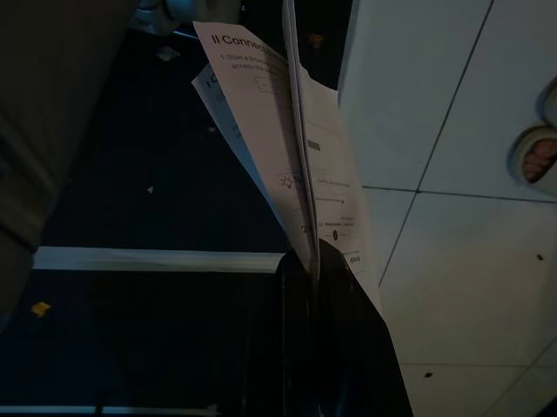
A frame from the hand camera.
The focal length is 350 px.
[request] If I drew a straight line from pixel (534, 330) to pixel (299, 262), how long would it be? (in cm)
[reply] 100.0 cm
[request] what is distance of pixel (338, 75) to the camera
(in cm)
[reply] 52.0 cm
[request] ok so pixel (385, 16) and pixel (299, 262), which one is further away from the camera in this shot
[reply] pixel (385, 16)
